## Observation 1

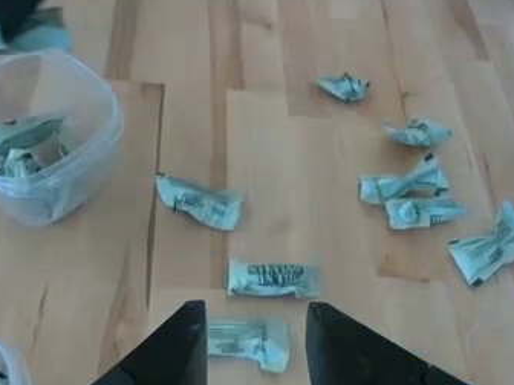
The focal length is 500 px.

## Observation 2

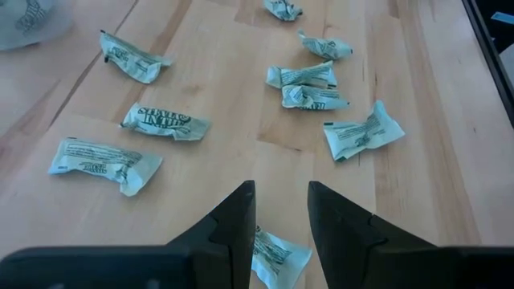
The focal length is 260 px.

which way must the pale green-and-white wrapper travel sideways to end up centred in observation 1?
Left
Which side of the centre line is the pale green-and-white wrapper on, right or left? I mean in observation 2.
Left
